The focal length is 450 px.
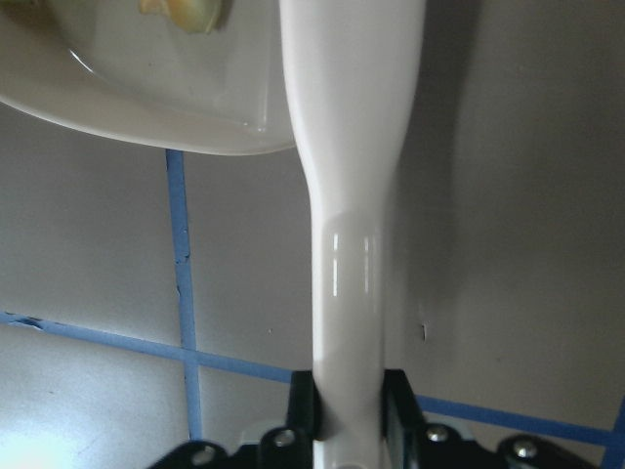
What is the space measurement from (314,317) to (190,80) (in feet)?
0.435

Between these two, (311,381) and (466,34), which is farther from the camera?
(466,34)

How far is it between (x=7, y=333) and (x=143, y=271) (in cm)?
13.1

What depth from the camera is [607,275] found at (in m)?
0.197

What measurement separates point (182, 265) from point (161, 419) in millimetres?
117

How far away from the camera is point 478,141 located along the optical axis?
0.630ft

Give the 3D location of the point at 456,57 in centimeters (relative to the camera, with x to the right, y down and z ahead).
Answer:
(5.6, -7.1, 18.4)

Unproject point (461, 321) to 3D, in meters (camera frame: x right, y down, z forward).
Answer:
(0.070, 0.044, 0.221)

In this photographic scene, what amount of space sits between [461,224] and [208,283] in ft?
0.456

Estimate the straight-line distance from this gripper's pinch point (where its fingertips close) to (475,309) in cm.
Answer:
9.0

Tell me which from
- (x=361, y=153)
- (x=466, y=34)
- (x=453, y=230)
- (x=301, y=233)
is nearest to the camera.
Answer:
(x=361, y=153)

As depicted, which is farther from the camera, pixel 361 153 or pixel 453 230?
pixel 453 230

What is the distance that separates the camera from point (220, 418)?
0.284 meters

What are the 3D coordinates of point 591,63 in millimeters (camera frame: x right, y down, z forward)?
(105, -64, 172)

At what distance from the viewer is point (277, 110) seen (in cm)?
20.7

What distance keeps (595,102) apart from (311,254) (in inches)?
5.49

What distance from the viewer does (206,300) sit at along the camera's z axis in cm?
25.7

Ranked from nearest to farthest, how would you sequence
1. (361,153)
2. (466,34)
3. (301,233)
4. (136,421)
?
(361,153) < (466,34) < (301,233) < (136,421)

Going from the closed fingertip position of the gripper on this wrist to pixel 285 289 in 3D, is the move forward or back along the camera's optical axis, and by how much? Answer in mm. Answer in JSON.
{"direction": "forward", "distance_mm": 81}

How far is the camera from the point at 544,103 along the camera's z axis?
0.181m

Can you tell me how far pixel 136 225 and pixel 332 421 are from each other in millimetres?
165

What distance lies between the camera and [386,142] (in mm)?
140

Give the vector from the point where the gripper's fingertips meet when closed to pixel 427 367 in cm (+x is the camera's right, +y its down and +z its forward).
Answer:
(4.6, 1.1, 7.5)

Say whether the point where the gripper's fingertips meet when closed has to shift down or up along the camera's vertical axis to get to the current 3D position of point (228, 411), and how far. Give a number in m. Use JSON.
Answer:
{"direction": "down", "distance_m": 0.052}

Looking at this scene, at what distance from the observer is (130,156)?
238mm

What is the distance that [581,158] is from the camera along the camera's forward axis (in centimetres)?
18.4
